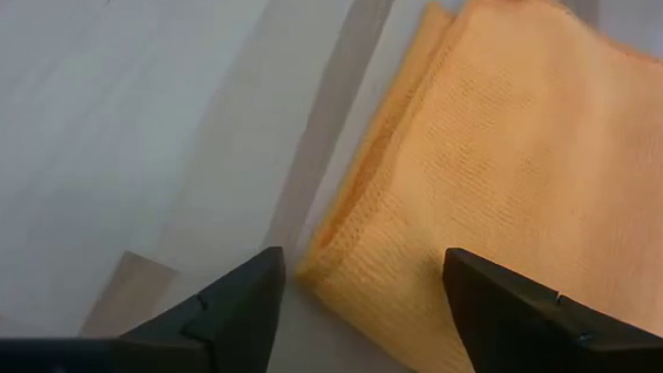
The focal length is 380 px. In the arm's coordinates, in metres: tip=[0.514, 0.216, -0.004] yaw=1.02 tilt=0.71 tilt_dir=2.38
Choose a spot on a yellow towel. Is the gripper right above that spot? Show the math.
Yellow towel: at (528, 163)
Going straight down, the gripper lands at: (360, 261)
Error right in the image ~ 0.065 m
Error up in the image ~ 0.038 m
Image right, in the arm's axes = (cos(yaw), sin(yaw)) = (cos(1.02), sin(1.02)) = (0.523, 0.852)
Image up, in the arm's axes = (-sin(yaw), cos(yaw)) = (-0.852, 0.523)
Move = error right * image right + error up * image up = 0.065 * (0.523, 0.852) + 0.038 * (-0.852, 0.523) = (0.002, 0.075) m
Goal = tip + move = (0.514, 0.216) + (0.002, 0.075) = (0.516, 0.291) m
Distance to move = sqrt(0.002**2 + 0.075**2) = 0.075 m
Lined up (within 0.02 m)? 0.075 >= 0.02, so no
